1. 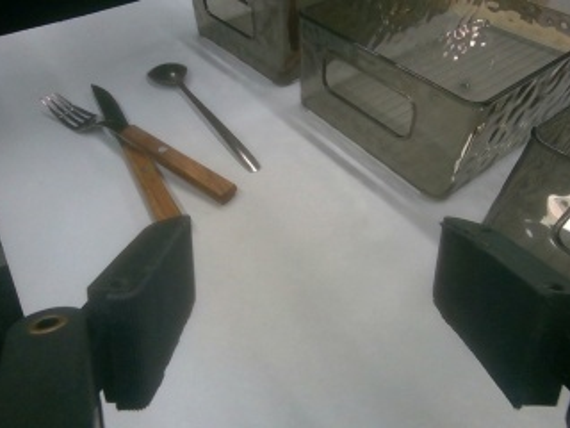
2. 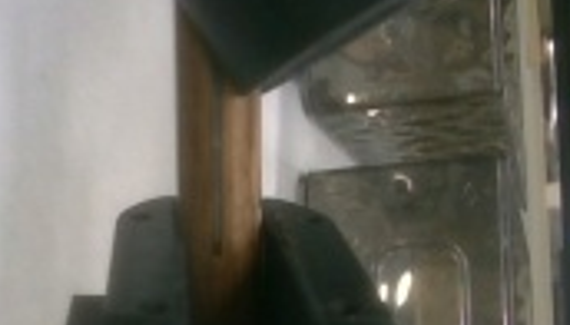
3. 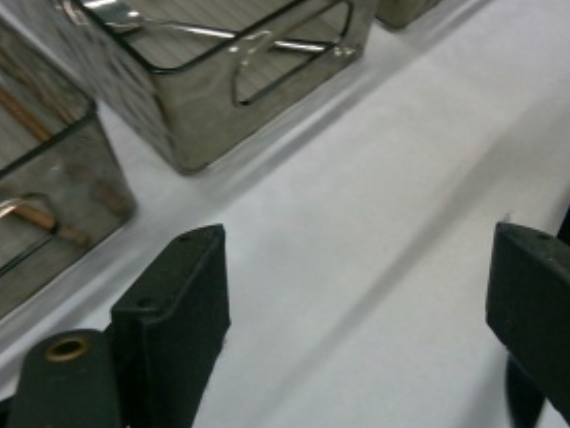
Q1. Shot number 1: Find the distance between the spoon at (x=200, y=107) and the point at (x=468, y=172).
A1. 0.216 metres.

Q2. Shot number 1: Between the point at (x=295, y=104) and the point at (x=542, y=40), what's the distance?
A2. 0.269 metres.

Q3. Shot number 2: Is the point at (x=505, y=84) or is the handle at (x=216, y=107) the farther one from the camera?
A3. The point at (x=505, y=84).

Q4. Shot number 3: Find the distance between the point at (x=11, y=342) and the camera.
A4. 0.203 metres.

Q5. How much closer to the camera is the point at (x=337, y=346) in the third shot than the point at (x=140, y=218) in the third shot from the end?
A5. 0.046 metres.

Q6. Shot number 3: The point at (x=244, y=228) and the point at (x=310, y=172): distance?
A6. 0.050 metres.

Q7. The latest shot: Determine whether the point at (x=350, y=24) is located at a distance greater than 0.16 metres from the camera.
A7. Yes.

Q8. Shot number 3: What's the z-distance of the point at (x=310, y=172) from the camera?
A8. 0.252 metres.

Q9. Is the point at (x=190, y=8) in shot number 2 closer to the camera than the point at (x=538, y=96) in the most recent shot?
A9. Yes.

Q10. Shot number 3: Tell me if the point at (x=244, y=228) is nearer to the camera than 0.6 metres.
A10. Yes.

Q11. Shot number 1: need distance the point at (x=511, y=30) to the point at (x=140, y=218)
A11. 0.416 metres.

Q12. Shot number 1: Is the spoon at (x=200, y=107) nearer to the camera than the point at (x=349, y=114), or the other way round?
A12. The point at (x=349, y=114).

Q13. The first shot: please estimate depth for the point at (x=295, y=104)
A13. 0.334 metres.

